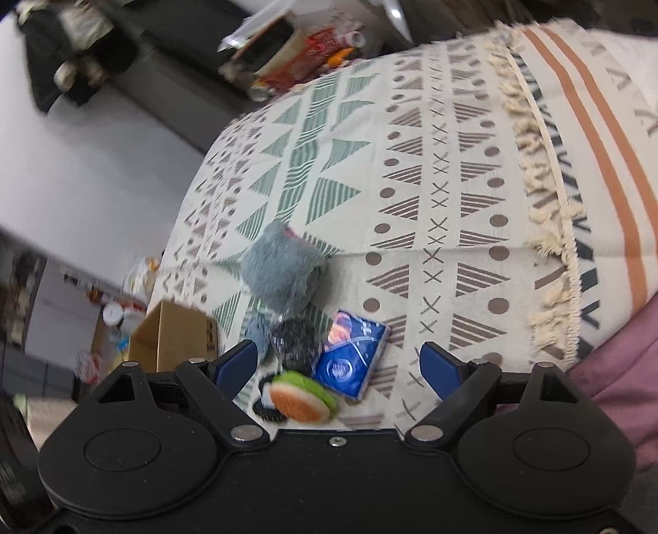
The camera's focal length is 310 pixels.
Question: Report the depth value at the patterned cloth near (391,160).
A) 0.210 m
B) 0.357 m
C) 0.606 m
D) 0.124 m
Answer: B

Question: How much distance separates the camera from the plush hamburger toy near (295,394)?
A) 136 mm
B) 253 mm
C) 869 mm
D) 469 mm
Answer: B

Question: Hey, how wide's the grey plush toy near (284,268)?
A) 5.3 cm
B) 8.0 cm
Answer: B

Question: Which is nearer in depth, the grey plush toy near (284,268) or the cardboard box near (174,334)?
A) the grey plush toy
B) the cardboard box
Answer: A

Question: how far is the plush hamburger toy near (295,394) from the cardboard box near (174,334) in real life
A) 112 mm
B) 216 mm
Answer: B

